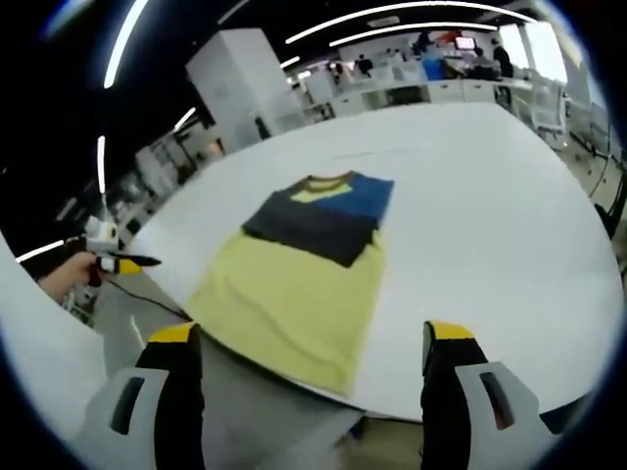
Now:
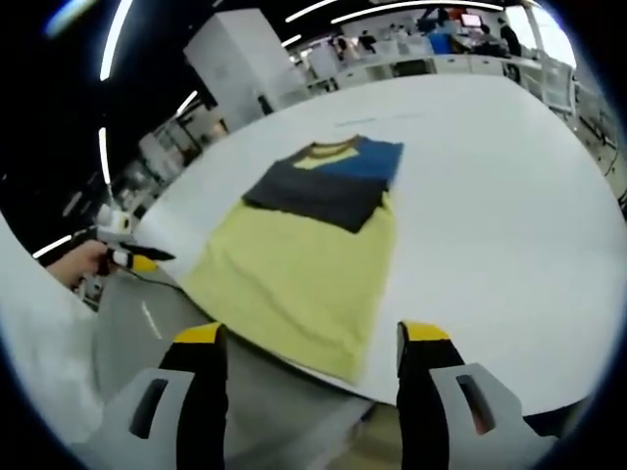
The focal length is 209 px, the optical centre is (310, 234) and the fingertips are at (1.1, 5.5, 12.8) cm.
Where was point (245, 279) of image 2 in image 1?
[247, 306]
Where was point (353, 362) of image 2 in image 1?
[345, 377]
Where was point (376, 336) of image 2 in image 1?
[366, 355]
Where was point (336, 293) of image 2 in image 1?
[330, 319]
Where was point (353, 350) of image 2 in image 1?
[345, 367]
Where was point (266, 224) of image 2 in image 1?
[266, 255]
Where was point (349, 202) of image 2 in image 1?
[342, 238]
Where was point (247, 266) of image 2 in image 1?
[248, 293]
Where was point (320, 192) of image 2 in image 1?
[316, 226]
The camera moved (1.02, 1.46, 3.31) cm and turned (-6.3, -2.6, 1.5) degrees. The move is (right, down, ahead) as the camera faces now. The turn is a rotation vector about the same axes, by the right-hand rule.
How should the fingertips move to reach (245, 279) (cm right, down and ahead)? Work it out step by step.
Same point in image 1: (247, 306)
Lens distortion: too large to triangulate
Depth ≈ 29.3 cm
Right of the camera ≈ -9.6 cm
Down from the camera ≈ 6.6 cm
Offset = (right, down, depth) - fingertips = (-9.6, 6.6, 29.3) - (1.1, 5.5, 12.8) = (-10.7, 1.1, 16.5) cm
Between the fingers? no
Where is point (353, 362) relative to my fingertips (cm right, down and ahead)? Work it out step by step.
Same point in image 1: (345, 377)
Lens distortion: too large to triangulate
Depth ≈ 15.9 cm
Right of the camera ≈ 3.8 cm
Down from the camera ≈ 11.4 cm
Offset = (right, down, depth) - fingertips = (3.8, 11.4, 15.9) - (1.1, 5.5, 12.8) = (2.7, 5.9, 3.1) cm
Between the fingers? no
